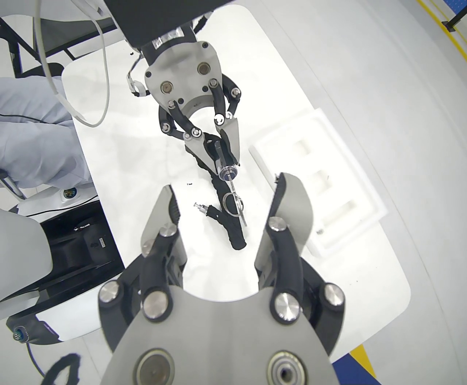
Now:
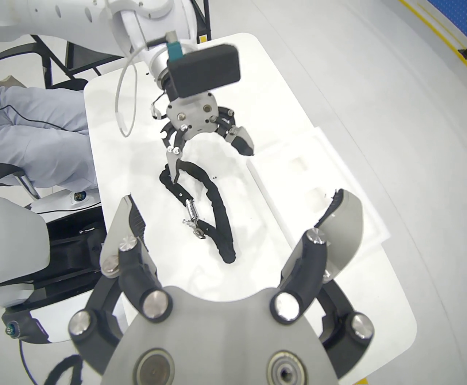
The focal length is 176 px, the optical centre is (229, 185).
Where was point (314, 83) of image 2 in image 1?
[303, 57]
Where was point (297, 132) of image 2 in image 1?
[297, 113]
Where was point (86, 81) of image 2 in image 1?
[61, 66]
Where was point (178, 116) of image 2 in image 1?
moved
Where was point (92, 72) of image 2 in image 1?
[64, 55]
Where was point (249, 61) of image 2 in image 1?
[243, 37]
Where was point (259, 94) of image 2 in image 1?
[256, 74]
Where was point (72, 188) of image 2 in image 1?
[60, 185]
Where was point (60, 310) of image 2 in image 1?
[67, 309]
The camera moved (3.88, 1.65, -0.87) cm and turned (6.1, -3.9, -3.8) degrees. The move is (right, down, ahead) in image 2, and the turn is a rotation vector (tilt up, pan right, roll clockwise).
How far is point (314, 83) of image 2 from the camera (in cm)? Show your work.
Match in image 1: (303, 57)
Lens distortion: too large to triangulate
Estimated depth ≈ 127.3 cm
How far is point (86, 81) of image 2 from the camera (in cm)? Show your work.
Match in image 1: (61, 66)
Lens distortion: too large to triangulate
Estimated depth ≈ 72.9 cm
